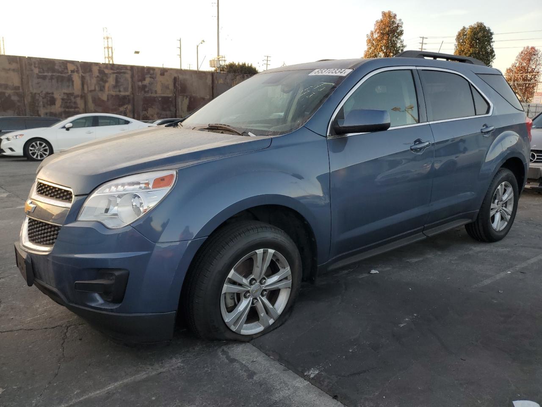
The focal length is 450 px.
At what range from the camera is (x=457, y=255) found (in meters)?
4.51

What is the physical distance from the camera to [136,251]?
229cm

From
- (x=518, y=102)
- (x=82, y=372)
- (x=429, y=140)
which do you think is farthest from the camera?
(x=518, y=102)

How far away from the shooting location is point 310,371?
8.19ft

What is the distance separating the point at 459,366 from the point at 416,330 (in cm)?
44

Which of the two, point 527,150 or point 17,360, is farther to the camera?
point 527,150

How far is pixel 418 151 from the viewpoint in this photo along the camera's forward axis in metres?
3.56

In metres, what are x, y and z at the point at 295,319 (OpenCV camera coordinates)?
(0.17, 0.79, 3.10)

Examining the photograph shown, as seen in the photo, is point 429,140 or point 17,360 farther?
point 429,140

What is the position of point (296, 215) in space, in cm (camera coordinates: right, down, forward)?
(16, 8, 294)

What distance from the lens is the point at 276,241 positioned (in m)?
2.75

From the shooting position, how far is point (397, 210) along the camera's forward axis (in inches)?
138

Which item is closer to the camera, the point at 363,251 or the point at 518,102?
the point at 363,251

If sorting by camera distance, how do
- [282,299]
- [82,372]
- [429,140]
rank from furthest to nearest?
[429,140] > [282,299] > [82,372]

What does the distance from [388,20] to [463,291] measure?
4336cm

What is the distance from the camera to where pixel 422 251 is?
462cm

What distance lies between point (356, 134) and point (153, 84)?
20.0m

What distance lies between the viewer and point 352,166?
3.12 m

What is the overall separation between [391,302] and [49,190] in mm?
2457

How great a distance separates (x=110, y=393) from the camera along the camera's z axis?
7.57 feet

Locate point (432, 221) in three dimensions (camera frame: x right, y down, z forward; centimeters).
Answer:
(139, 15, 390)

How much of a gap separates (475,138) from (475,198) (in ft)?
1.88

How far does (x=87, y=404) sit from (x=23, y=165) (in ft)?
37.6
